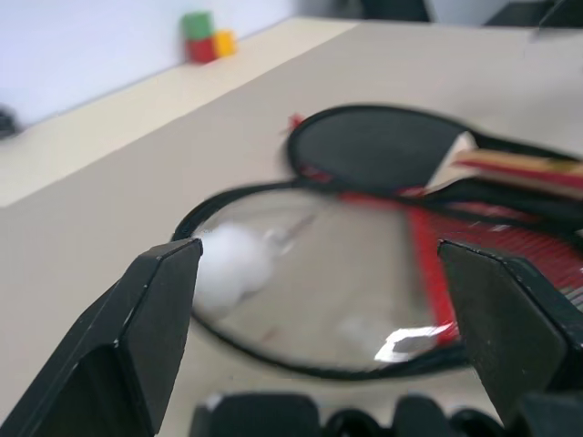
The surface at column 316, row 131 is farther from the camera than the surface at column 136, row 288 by 13 inches.
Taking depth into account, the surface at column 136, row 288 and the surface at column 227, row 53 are 29 inches apart.
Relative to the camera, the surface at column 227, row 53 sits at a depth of 28 inches.
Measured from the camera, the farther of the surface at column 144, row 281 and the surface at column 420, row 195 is the surface at column 420, row 195.
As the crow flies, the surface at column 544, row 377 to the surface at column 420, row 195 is 9 inches.
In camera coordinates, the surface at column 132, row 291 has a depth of 3 inches.
